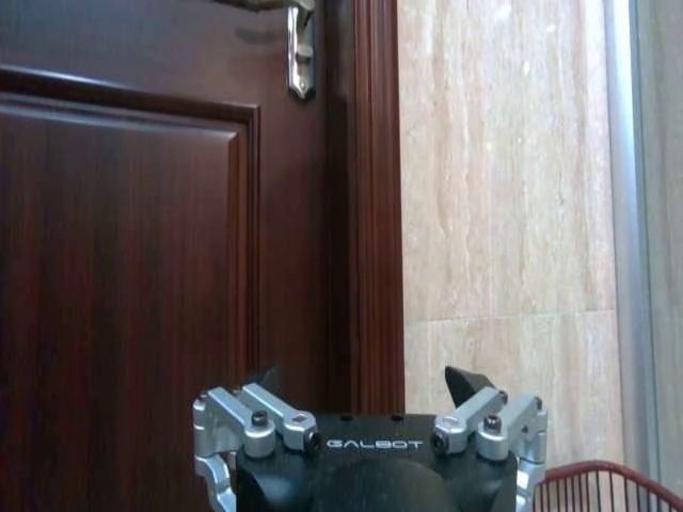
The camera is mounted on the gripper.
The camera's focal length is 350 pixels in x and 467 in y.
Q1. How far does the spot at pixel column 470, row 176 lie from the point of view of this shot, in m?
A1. 0.573 meters from the camera.

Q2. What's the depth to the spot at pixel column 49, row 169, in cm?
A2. It's about 46.8 centimeters away.

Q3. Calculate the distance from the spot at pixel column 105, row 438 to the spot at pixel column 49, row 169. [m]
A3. Best guess: 0.286 meters.

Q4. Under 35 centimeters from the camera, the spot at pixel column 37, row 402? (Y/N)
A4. N

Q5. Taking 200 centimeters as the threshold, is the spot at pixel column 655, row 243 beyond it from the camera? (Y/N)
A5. N

